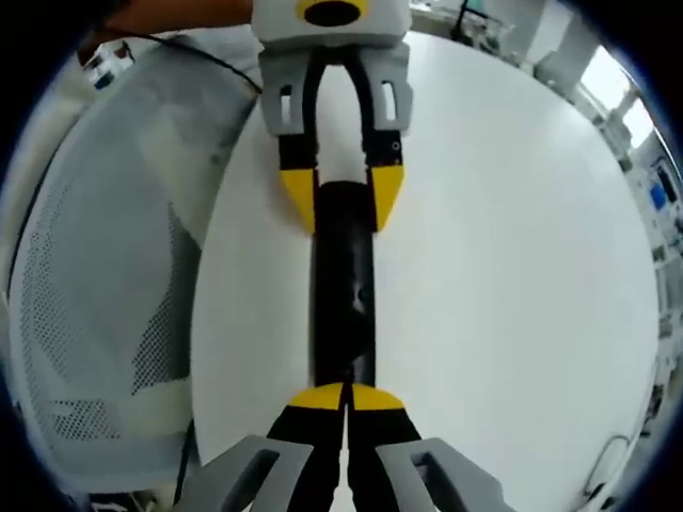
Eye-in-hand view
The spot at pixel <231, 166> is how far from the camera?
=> The camera is 0.180 meters from the spot at pixel <231, 166>.
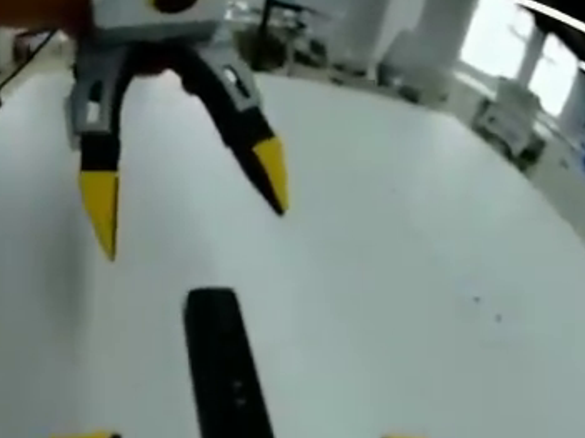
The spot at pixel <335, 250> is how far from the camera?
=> The camera is 0.339 meters from the spot at pixel <335, 250>.
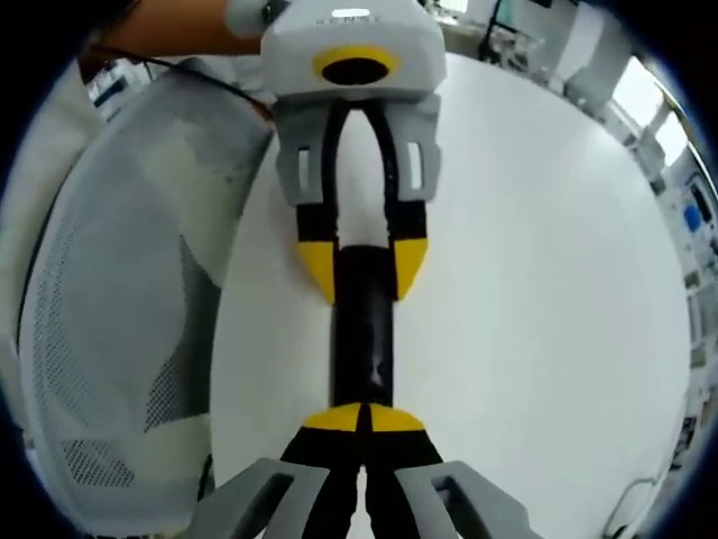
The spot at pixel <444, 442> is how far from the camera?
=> The camera is 0.138 meters from the spot at pixel <444, 442>.
